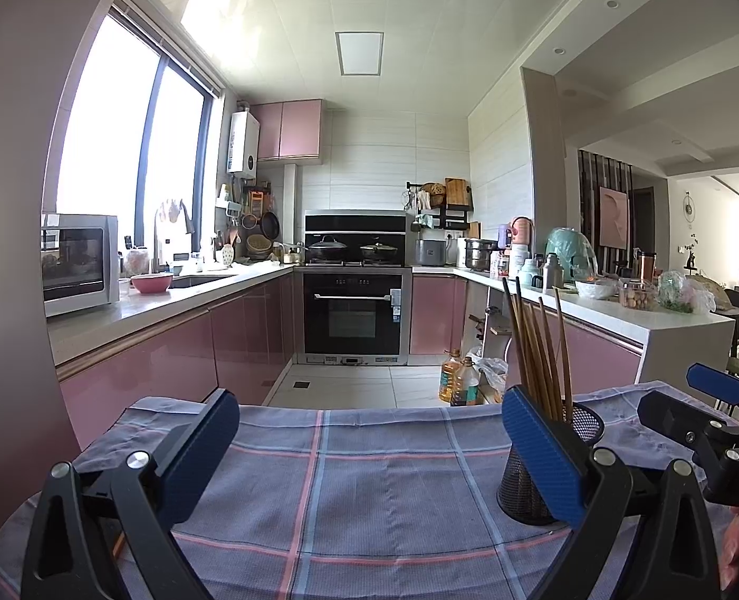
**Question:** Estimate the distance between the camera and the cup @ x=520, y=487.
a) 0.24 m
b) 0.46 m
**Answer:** a

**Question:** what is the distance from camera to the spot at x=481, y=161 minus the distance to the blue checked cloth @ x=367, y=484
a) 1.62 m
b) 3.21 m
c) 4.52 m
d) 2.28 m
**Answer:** d

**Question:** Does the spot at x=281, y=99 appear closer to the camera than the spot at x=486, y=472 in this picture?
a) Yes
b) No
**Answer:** b

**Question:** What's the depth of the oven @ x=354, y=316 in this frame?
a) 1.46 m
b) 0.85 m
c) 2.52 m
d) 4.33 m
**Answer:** c

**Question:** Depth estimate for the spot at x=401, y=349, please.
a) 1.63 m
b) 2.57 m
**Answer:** b

